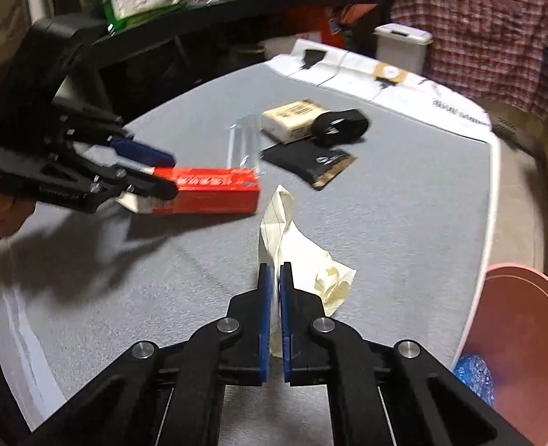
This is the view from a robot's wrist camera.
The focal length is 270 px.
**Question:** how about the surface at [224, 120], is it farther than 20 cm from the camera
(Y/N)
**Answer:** Y

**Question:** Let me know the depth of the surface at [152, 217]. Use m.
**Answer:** Close to 0.25 m.

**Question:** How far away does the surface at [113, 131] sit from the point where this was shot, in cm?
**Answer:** Approximately 19 cm.

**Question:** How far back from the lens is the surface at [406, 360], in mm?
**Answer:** Around 63 mm.

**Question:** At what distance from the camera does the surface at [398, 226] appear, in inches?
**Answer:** It's roughly 9 in from the lens.

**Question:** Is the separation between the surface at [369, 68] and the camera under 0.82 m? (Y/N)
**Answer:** Y

